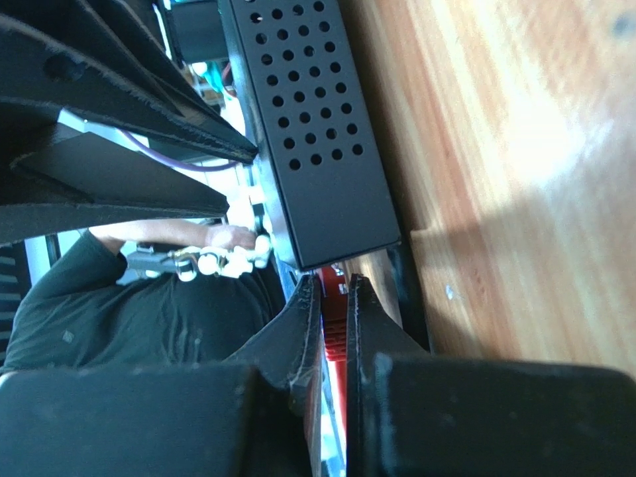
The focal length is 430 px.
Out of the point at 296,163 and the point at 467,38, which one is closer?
the point at 467,38

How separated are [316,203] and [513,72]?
0.186 feet

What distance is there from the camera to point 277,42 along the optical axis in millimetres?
110

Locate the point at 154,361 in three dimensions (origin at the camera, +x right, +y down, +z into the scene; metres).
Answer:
(-0.341, 0.256, 0.903)

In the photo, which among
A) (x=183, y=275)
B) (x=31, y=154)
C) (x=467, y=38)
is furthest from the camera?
(x=183, y=275)

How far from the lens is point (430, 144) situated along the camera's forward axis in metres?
0.087

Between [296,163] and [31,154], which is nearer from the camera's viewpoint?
[296,163]

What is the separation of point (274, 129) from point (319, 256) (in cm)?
3.4

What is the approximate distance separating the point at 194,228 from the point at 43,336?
38.7 cm

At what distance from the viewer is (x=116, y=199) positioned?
15.7cm

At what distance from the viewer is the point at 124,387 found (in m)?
0.033

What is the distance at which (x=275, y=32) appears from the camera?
0.364 ft

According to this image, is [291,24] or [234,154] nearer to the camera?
[291,24]

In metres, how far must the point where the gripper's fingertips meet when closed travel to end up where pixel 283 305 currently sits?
0.918

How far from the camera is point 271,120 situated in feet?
0.352

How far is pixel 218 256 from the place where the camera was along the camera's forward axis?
998 millimetres

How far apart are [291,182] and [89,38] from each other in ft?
0.337

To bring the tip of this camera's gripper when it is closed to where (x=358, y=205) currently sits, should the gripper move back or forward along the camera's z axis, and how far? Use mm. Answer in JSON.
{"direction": "back", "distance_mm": 44}

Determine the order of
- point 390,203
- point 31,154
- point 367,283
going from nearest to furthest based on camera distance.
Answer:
point 390,203 < point 367,283 < point 31,154

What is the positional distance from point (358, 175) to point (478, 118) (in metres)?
0.041

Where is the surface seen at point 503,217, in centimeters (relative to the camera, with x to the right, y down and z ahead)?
(3.0, -0.3, 6.7)

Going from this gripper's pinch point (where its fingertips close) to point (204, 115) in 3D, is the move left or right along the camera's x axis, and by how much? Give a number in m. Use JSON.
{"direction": "left", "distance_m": 0.050}

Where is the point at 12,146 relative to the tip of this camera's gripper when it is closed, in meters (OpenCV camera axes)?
(-0.113, -0.049, 0.004)

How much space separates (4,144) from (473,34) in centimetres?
16.0

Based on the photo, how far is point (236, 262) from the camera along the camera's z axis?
101.0cm

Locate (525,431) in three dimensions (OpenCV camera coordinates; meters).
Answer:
(0.015, 0.014, 0.030)

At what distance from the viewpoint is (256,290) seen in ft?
3.415
